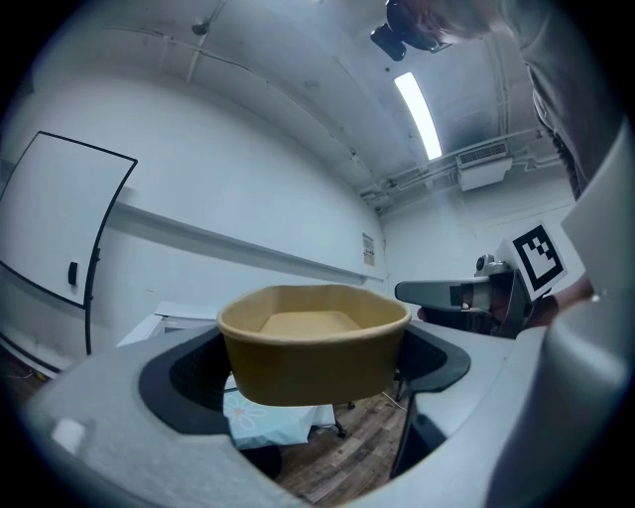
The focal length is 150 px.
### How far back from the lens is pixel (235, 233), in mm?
1082mm

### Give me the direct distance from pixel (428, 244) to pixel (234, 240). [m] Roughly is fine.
3.07m

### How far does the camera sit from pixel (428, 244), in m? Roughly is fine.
2.46m

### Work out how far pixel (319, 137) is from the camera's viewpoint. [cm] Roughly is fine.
174cm

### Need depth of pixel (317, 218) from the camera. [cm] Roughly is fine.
178cm

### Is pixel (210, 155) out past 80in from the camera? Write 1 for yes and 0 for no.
0

